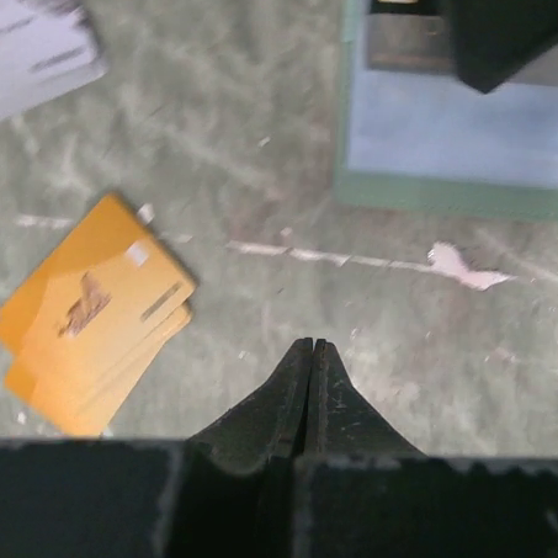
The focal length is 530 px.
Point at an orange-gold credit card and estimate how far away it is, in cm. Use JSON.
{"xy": [110, 286], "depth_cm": 23.2}
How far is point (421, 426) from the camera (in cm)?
23.3
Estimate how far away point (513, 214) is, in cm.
20.3
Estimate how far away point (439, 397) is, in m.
0.23
